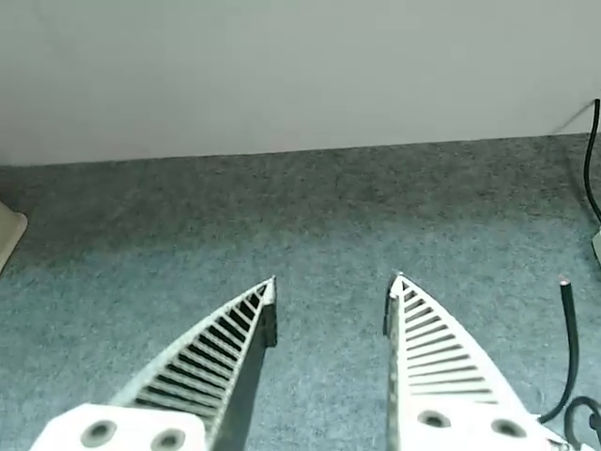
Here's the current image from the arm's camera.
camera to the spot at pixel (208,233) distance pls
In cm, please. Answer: 42.1
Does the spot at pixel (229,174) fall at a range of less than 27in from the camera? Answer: yep
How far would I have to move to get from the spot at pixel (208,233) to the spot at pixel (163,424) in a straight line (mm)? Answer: 357
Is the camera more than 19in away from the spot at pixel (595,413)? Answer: nope
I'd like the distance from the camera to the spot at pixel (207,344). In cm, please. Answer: 10.1
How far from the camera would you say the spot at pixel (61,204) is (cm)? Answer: 46.1
